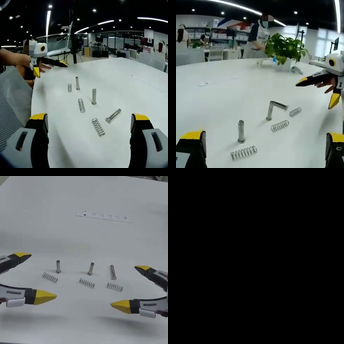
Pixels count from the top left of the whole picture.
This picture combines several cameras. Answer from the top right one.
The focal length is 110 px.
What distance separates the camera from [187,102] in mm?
306

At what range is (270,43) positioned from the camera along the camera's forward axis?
34.74 inches

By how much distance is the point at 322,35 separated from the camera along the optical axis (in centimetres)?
379.3

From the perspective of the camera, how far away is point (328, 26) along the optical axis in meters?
3.475

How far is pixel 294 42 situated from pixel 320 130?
0.751m

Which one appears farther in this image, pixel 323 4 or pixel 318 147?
pixel 323 4

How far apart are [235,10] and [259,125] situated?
18.092 feet

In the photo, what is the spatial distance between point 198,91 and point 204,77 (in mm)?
182

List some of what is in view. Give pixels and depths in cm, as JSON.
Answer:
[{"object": "plant", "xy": [283, 47], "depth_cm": 82.5}]

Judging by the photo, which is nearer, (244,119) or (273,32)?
(244,119)

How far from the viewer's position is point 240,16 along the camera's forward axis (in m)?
4.512

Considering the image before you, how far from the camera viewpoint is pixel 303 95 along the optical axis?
1.526ft

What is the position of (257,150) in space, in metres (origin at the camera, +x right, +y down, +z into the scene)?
(-0.007, 0.137, 0.184)

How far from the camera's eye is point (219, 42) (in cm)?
437.2

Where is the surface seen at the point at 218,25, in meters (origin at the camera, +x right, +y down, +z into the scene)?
(-2.016, -2.752, 4.106)

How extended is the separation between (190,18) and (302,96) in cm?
503.8

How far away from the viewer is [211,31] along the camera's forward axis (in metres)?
3.943

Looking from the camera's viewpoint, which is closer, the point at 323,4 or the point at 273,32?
the point at 323,4
